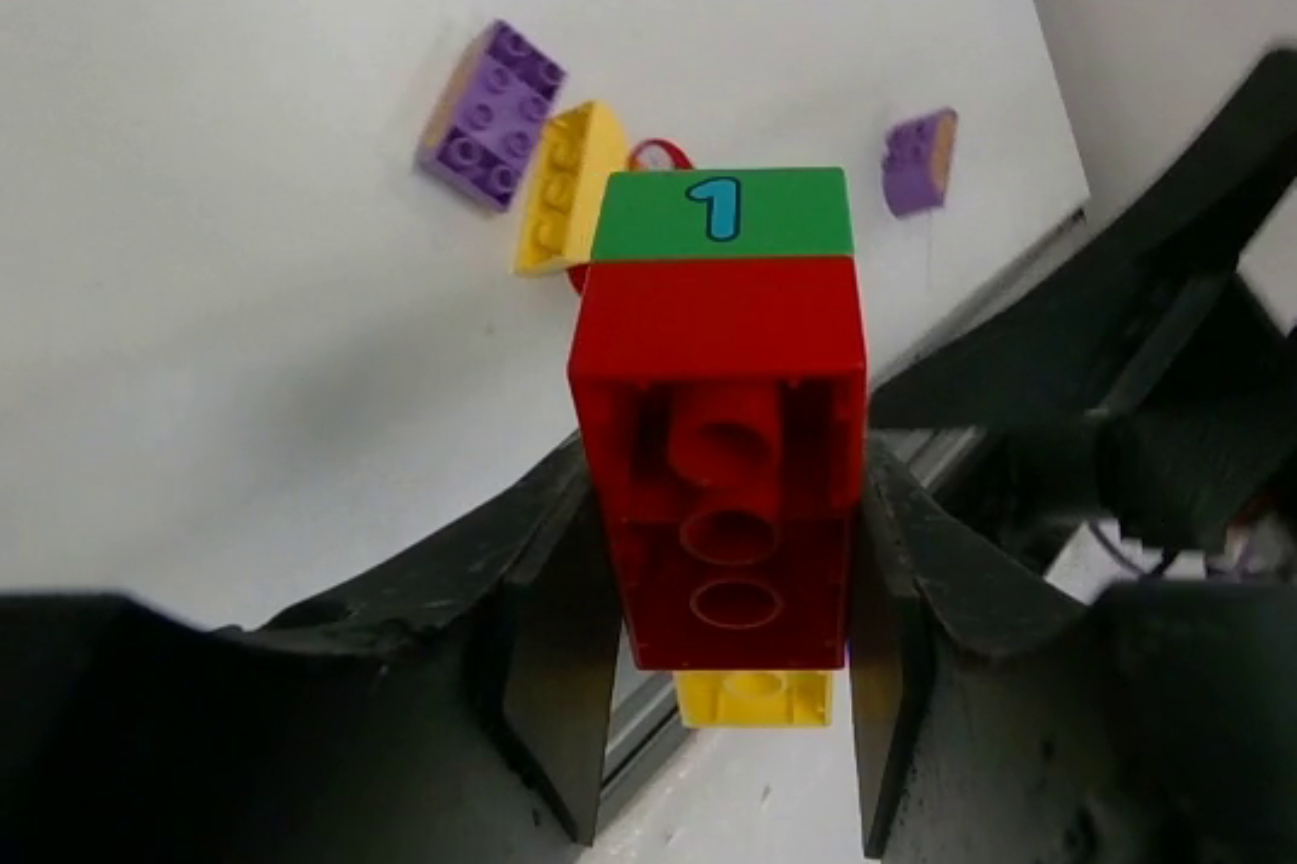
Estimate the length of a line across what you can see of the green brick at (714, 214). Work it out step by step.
Real span ~ 3.1 cm
Edge pixels: (600, 217), (847, 211)
Apparent span = sqrt((847 - 600)**2 + (217 - 211)**2) = 247 px
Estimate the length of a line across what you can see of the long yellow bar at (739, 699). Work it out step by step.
Real span ~ 3.0 cm
Edge pixels: (676, 699), (831, 699)
Apparent span = 831 - 676 = 155 px
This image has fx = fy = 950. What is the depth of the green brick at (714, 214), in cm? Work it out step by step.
Depth = focal length * real span / apparent span = 950 * 3.1 / 247 = 11.9 cm
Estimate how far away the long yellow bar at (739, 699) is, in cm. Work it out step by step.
Depth = focal length * real span / apparent span = 950 * 3.0 / 155 = 18.4 cm
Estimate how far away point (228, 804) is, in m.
0.04
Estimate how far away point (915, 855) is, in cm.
7.0
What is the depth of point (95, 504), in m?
0.24
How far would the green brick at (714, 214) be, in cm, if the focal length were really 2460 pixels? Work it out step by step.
Depth = focal length * real span / apparent span = 2460 * 3.1 / 247 = 30.9 cm
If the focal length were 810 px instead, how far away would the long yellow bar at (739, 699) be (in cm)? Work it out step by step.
Depth = focal length * real span / apparent span = 810 * 3.0 / 155 = 15.7 cm
